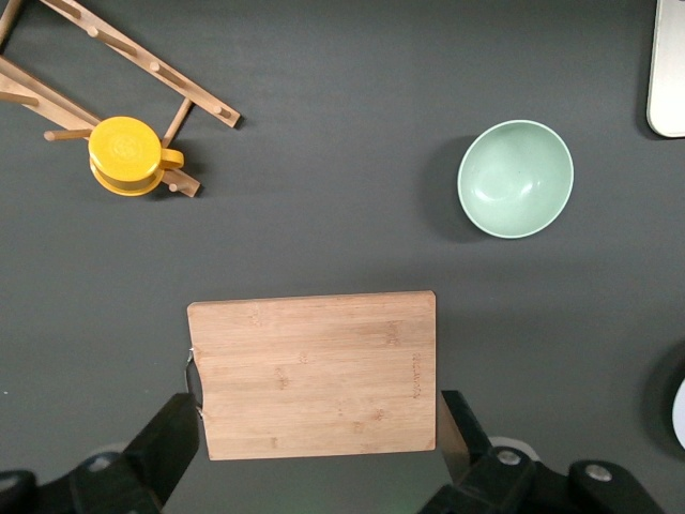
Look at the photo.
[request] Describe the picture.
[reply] A robot gripper is above a grey surface holding a wooden cutting board, a pale green bowl, a wooden peg rack with a yellow mug, and parts of two white objects at the right edge.
[request] What is the direct line distance between the board at (313,373) and the surface at (176,319)? Use cm. Roughly is fine.
[reply] 20
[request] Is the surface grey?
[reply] Yes, dark grey.
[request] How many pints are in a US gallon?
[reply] There are 8 pints in a US gallon.
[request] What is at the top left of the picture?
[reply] It is a wooden rack with pegs, with a yellow mug on it.
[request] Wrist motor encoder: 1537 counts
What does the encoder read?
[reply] 1537 counts.
